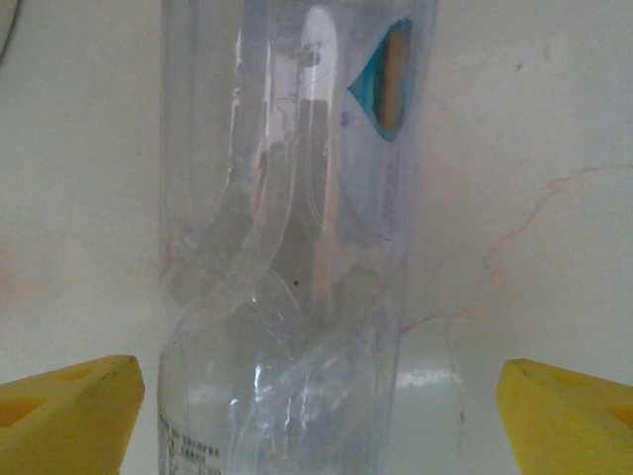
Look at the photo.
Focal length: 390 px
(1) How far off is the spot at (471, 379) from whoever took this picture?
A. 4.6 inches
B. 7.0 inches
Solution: A
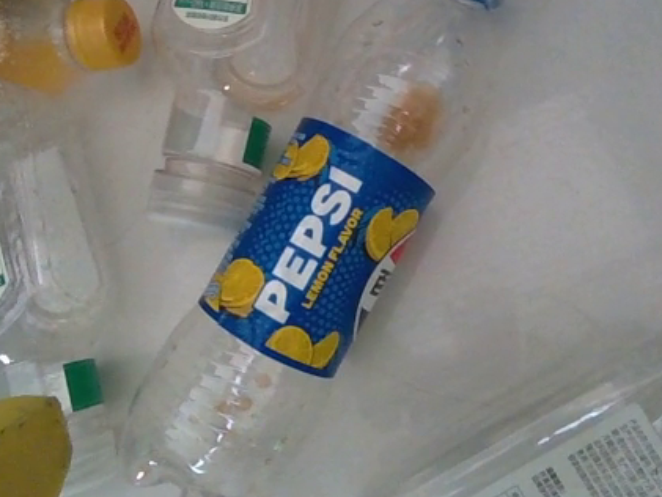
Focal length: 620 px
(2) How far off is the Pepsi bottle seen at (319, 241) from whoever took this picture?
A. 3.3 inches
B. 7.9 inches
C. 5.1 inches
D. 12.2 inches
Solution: B
